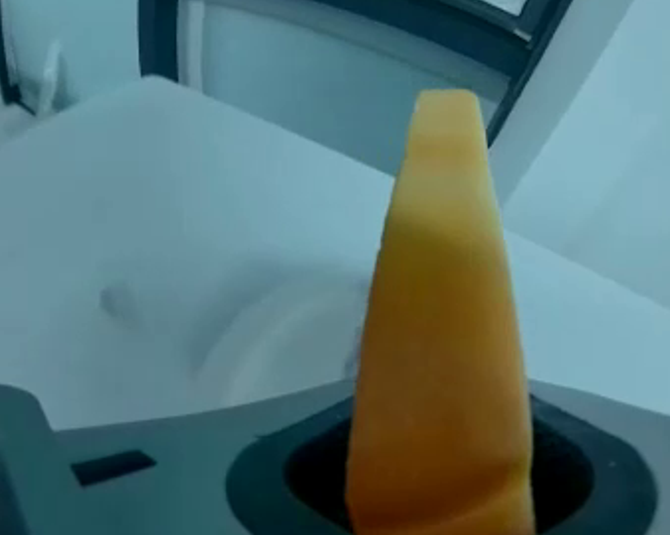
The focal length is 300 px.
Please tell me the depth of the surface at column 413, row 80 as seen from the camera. 54.9 cm
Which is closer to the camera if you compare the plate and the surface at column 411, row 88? the plate
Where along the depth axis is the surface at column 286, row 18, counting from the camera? 56.3 cm
